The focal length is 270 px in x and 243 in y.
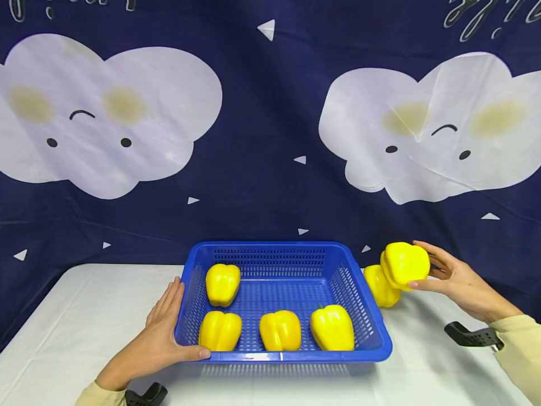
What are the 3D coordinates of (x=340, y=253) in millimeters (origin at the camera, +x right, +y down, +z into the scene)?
(151, 123, 593)

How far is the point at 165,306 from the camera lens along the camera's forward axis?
0.434 m

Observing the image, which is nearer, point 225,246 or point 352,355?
point 352,355

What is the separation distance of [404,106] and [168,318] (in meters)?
0.518

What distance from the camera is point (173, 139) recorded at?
0.441 metres

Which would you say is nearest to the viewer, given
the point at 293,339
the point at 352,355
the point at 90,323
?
the point at 352,355

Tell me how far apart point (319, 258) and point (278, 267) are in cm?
9.7

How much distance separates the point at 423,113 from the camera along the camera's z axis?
434mm

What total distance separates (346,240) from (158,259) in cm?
46.3

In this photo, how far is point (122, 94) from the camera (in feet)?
1.275

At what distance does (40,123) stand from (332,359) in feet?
2.010

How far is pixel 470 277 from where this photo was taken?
0.438 metres

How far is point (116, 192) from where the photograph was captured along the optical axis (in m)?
0.510

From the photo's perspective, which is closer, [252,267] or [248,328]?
[248,328]

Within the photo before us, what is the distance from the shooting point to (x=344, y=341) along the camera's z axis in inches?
18.33

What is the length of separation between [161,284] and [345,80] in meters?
0.595

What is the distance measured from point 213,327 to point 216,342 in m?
0.026

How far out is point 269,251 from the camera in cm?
59.9

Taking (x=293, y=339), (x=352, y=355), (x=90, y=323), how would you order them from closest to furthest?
(x=352, y=355)
(x=293, y=339)
(x=90, y=323)

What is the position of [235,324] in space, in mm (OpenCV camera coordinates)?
(-63, 243, 473)

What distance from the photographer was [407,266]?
1.614ft

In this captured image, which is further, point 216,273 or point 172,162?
point 216,273

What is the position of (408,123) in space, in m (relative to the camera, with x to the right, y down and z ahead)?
(0.218, -0.140, 0.441)
